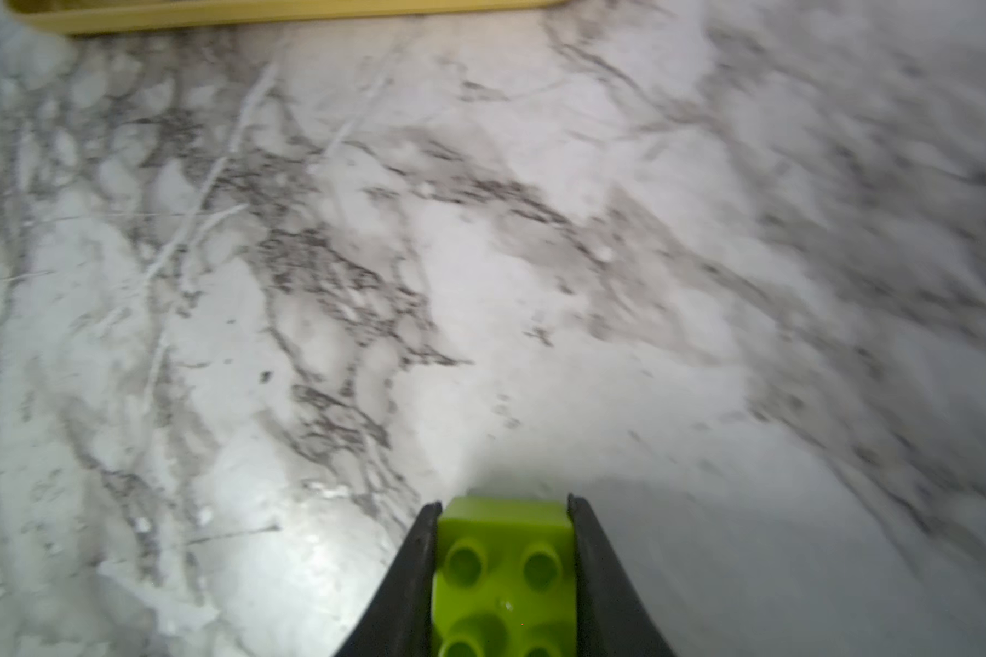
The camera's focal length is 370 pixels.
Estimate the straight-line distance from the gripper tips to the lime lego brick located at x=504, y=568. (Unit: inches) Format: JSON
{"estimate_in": 0.7}

